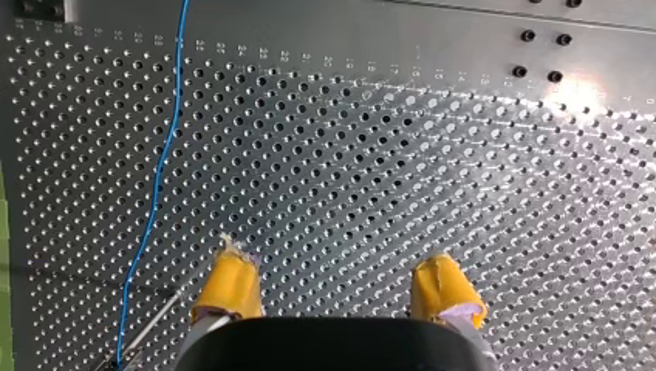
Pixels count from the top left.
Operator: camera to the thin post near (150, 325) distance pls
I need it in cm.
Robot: 45.0 cm.
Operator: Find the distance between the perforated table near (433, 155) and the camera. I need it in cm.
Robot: 43.3 cm.
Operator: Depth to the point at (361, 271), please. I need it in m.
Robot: 0.476 m.
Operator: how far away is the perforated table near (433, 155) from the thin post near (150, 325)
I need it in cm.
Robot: 31.5 cm.
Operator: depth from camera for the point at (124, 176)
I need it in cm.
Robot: 47.7 cm.
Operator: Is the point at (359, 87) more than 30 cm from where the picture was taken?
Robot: Yes.
